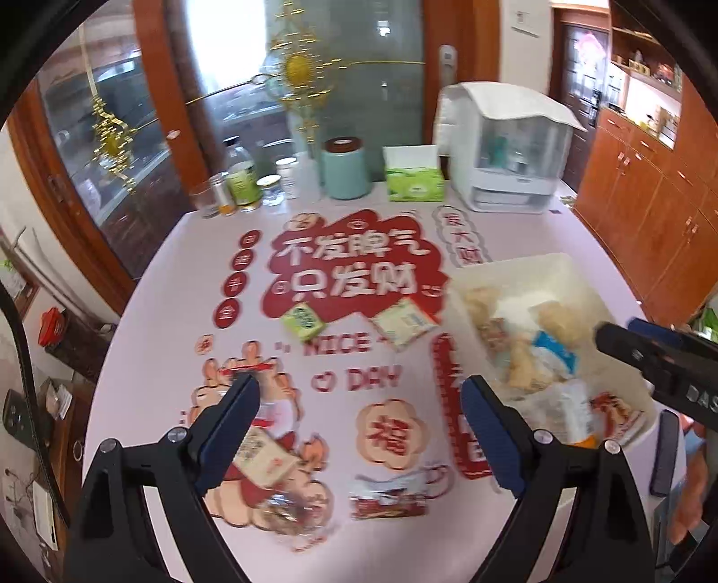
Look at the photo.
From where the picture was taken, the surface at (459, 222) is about 544 millimeters away.
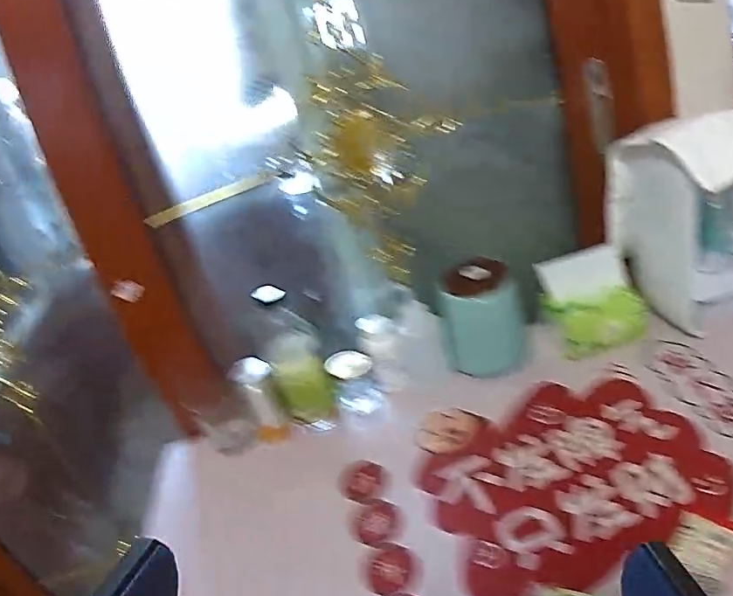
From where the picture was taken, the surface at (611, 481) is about 502 millimeters away.
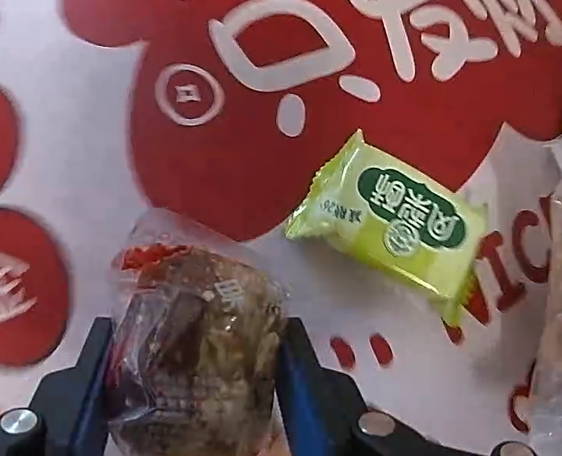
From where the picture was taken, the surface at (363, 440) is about 76 millimeters away.
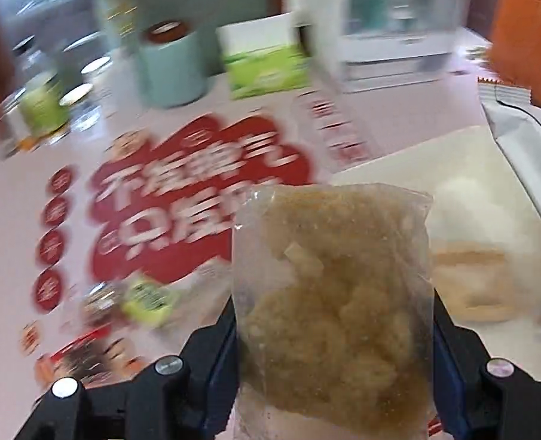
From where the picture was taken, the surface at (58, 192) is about 510 millimeters away.
